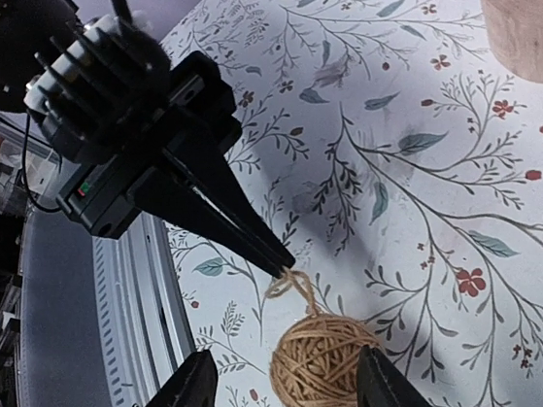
How much distance separates the camera from the spot at <413, 79>?
[a] 8 cm
[b] 13 cm
[c] 20 cm
[d] 32 cm
Answer: c
Estimate how far from the lens the spot at <405, 281> is.
[a] 16 cm
[b] 8 cm
Answer: a
In the actual world, the spot at <362, 92> is how far from the spot at <413, 79>? A rough figure will do.
Answer: 4 cm
Roughly how far is the spot at <525, 2> from the spot at <536, 338> in the actual scene?
[a] 9 cm
[b] 17 cm
[c] 32 cm
Answer: b
Which would the camera see as farther away: the spot at <362, 92> or the spot at <536, 338>?
[a] the spot at <536, 338>
[b] the spot at <362, 92>
Answer: b
Check whether the distance from the camera to the spot at <215, 299> is below 51 cm.
[a] No
[b] Yes
Answer: b
